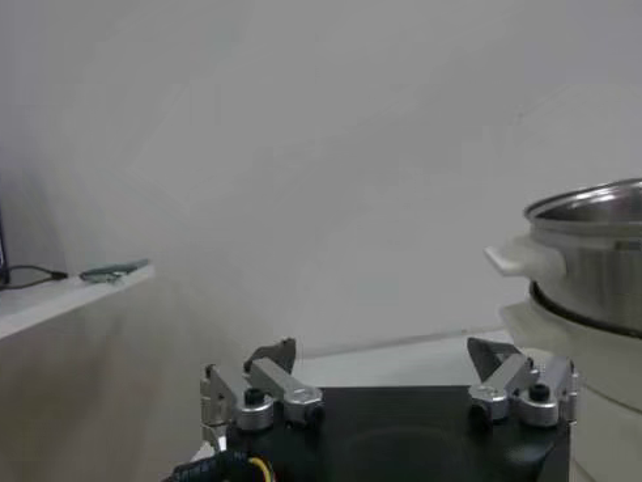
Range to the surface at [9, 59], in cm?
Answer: 75.1
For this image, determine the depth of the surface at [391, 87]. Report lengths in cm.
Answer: 64.5
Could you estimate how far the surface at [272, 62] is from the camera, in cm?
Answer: 67.3
